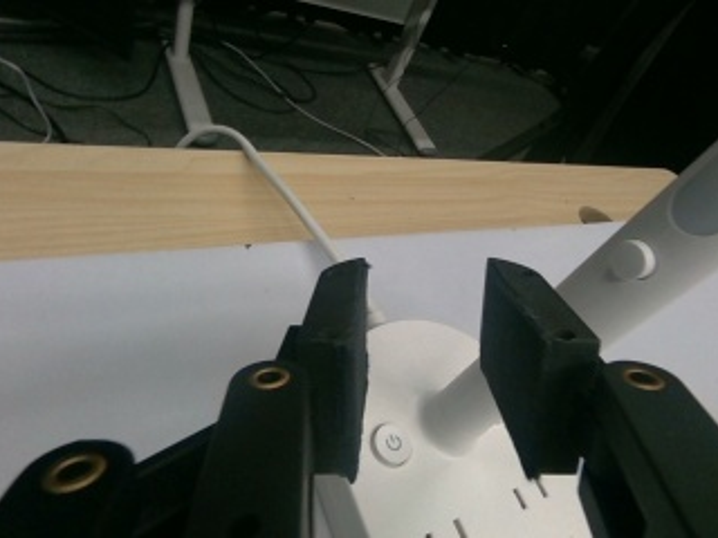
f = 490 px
Depth of the spot at pixel (467, 359) from the viewer? Answer in mm. 222 millimeters
Give a pixel on a stem, and its distance along the optical axis in mm. (461, 409), 173 millimeters
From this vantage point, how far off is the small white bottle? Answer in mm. This photo doesn't show any small white bottle.
Locate the power button and estimate the distance from the camera (mm). (391, 442), 181 millimeters
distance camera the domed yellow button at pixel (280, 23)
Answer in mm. I can't spot any domed yellow button.
